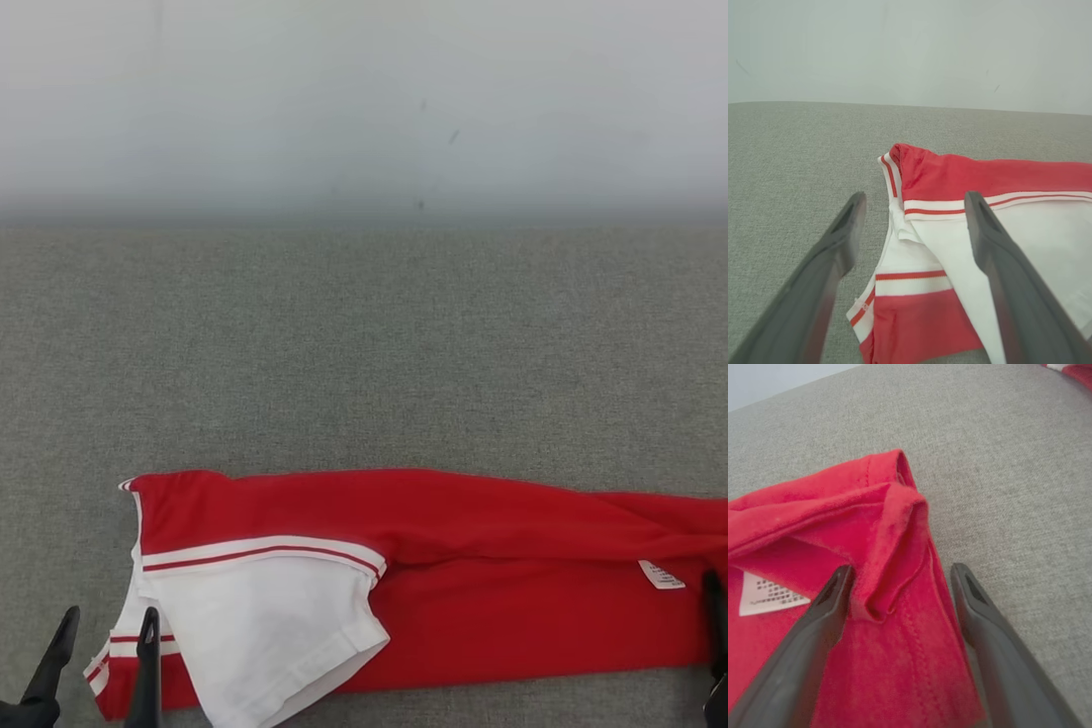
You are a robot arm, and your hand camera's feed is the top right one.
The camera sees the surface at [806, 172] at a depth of 251 millimeters.
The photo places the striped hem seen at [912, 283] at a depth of 151 millimeters.
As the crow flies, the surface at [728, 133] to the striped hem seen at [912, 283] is 315 millimeters.
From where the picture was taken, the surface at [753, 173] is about 246 millimeters away.
